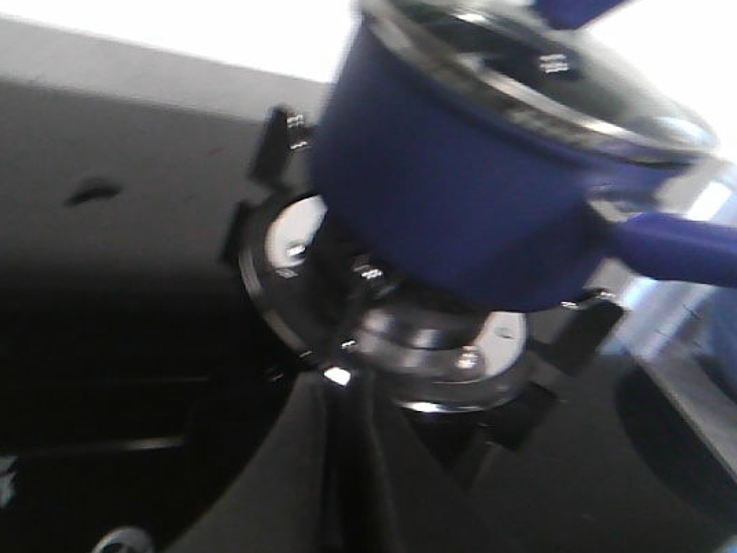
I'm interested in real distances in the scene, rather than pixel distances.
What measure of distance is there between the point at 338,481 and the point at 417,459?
3.1cm

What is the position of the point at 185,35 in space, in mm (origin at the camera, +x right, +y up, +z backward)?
(-144, 191, -523)

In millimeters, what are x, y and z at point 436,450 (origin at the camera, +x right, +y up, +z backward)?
(31, -78, -316)

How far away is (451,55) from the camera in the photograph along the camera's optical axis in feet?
0.772

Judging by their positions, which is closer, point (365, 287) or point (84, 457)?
point (84, 457)

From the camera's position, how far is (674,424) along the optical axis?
0.394 metres

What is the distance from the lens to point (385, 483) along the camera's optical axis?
0.081 meters

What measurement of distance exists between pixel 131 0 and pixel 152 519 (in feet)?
1.293

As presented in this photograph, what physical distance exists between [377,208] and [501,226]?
0.050 meters

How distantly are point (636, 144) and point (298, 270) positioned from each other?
7.02 inches

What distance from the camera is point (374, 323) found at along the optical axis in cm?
32.3

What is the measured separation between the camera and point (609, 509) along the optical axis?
0.328 m

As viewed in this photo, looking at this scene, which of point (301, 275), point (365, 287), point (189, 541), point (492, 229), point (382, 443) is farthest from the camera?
point (301, 275)

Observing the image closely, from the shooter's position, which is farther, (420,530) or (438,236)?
(438,236)

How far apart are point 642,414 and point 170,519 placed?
26.3cm

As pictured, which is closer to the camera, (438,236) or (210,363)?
(438,236)

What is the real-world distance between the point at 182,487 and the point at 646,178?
20.7 centimetres

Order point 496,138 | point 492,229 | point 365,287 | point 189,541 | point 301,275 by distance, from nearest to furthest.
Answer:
1. point 189,541
2. point 496,138
3. point 492,229
4. point 365,287
5. point 301,275

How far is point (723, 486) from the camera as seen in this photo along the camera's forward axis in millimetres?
370

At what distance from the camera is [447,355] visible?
1.111ft

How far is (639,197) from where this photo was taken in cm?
26.1

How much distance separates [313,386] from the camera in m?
0.106

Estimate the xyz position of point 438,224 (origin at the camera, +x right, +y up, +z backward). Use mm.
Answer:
(27, 20, -264)
